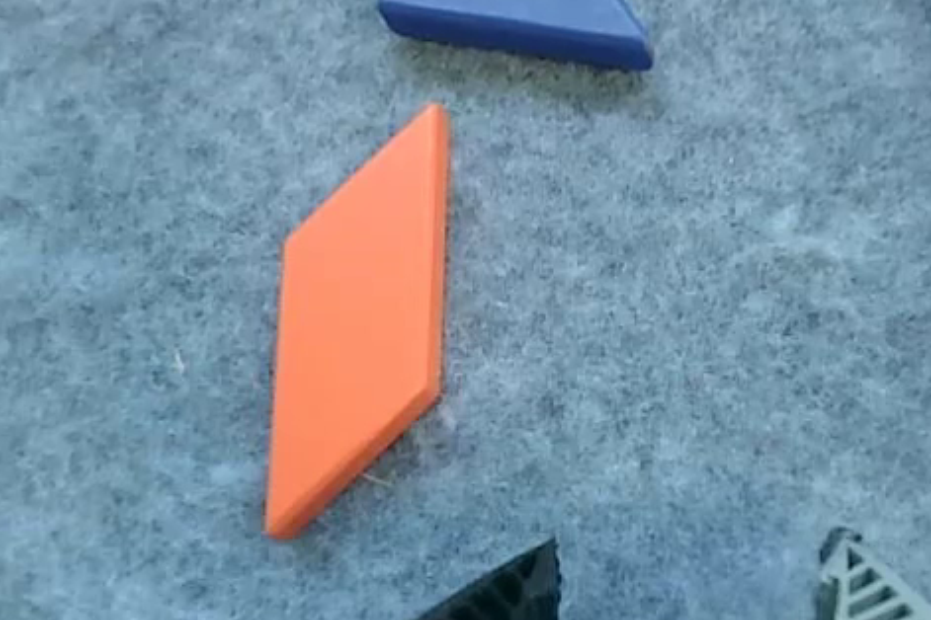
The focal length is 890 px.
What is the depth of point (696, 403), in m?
0.140
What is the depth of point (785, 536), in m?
0.135
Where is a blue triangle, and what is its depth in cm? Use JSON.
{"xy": [550, 10], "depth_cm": 14.4}
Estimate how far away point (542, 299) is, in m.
0.146
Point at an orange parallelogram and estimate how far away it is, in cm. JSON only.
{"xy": [362, 273], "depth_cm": 14.1}
